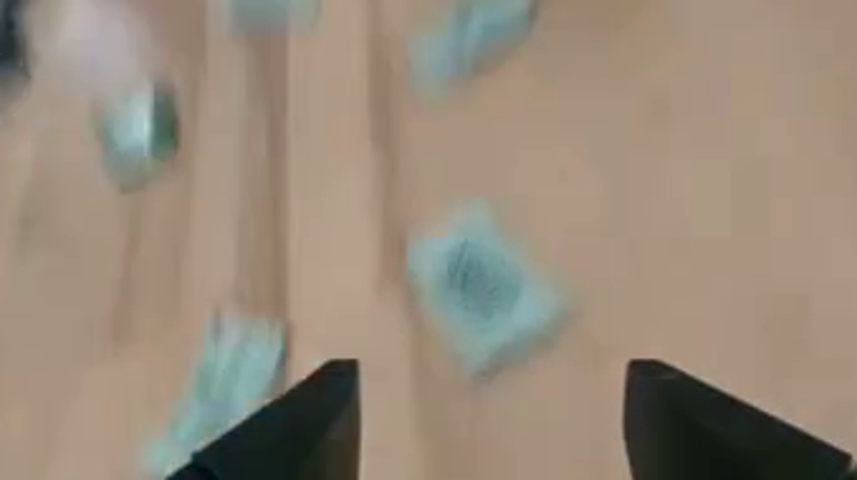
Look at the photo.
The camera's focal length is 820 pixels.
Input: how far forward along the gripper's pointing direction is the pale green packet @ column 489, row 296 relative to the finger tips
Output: 0.148 m.
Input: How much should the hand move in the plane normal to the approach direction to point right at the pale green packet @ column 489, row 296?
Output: 0.014 m to the right, then 0.051 m down.
